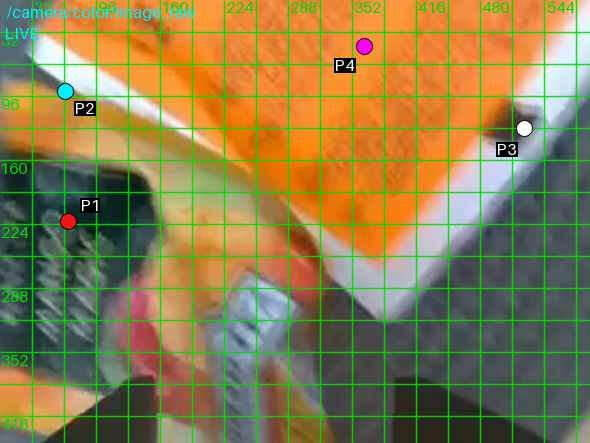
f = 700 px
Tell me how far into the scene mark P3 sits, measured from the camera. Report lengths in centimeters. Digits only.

11.2

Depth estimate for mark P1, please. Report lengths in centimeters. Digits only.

11.8

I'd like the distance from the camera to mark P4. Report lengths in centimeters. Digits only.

11.3

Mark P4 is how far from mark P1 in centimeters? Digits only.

5.7

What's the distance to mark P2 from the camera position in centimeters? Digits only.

12.2

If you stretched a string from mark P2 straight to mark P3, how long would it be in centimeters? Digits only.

7.6

